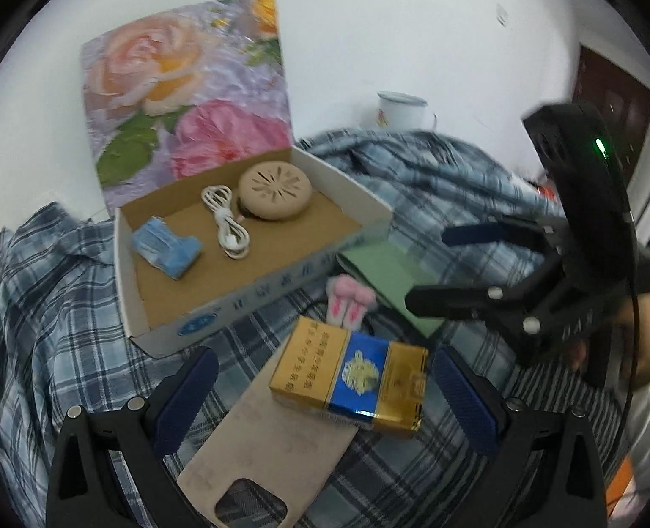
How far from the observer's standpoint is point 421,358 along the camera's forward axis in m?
0.146

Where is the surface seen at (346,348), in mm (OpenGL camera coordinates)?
(13, -50, -147)

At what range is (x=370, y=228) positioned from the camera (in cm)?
22.2

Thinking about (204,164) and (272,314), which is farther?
(204,164)

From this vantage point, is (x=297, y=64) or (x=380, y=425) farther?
(x=297, y=64)

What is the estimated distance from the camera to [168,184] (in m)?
0.248

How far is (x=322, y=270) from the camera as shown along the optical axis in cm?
21.7

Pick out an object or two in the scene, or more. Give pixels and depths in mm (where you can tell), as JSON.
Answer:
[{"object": "gold-and-blue pack", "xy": [352, 381], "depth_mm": 132}, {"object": "open cardboard box", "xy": [259, 283], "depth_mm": 173}, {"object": "blue plaid cloth", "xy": [52, 326]}, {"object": "coiled white cable", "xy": [227, 224]}, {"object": "green card", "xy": [390, 279], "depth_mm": 195}, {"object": "white enamel mug", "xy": [401, 110], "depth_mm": 428}]

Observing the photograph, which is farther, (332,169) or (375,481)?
(332,169)

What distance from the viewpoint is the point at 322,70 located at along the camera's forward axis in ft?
1.355

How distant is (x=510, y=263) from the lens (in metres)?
0.241

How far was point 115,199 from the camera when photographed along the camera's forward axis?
26.4 centimetres

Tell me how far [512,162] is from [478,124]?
2.252 feet

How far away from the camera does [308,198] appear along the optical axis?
0.929ft

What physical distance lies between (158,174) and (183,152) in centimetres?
4.6

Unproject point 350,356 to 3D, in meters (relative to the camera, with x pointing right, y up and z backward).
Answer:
(0.015, -0.053, -0.143)

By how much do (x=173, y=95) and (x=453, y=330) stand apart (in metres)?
0.419

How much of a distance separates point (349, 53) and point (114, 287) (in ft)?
1.887
